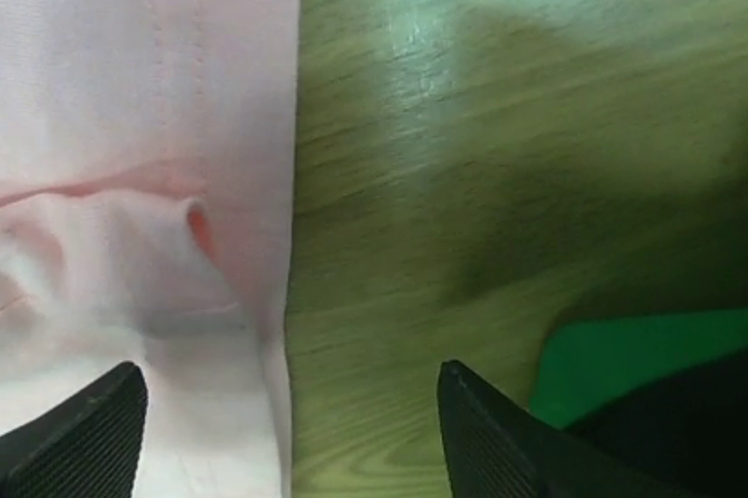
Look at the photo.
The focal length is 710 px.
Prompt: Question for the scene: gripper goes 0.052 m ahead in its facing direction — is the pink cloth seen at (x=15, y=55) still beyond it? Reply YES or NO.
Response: NO

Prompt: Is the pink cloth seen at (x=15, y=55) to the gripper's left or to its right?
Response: left

